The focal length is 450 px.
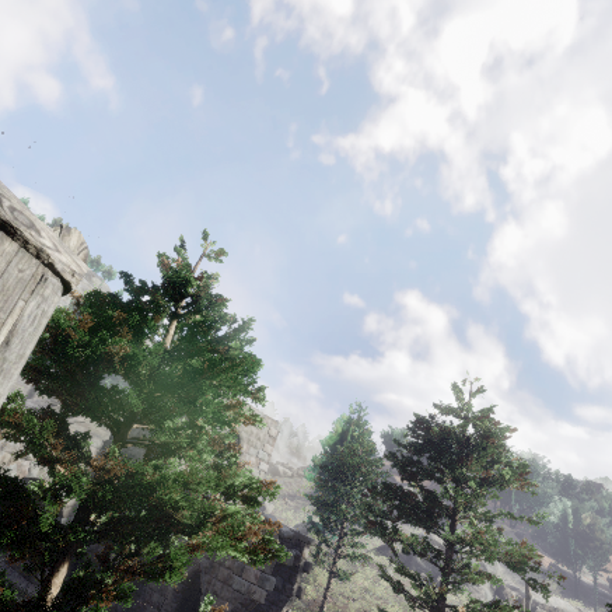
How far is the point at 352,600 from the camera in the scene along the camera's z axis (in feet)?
92.7

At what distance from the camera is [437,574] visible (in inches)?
1702

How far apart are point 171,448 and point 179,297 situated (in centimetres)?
271

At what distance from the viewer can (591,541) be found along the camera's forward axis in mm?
61323

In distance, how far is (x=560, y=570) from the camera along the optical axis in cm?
6558

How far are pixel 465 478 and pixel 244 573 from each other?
841 cm

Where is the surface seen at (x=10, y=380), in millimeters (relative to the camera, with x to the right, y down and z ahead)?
(-2841, 690, 4361)

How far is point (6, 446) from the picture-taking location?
55.9 ft

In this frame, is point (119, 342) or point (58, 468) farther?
point (119, 342)

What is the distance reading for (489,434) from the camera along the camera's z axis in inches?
699

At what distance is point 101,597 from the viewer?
575 centimetres

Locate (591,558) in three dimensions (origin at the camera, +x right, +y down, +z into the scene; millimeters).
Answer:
(35693, 31111, 60072)

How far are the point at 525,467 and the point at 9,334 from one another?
57.9 feet

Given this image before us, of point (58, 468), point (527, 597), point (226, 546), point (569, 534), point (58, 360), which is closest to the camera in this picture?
point (58, 468)

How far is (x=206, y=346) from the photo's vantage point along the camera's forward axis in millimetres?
8329

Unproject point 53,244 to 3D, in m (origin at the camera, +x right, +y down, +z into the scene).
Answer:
(-2.67, -0.67, 4.67)

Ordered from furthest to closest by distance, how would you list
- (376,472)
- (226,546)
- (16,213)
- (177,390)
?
(376,472) > (177,390) > (226,546) > (16,213)

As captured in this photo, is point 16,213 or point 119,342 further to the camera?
point 119,342

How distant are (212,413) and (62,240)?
12.6 ft

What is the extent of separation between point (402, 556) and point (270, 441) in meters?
27.1

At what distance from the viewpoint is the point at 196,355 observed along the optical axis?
8541 mm

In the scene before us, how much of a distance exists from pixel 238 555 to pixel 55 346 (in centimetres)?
394

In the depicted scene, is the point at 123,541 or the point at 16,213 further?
the point at 123,541
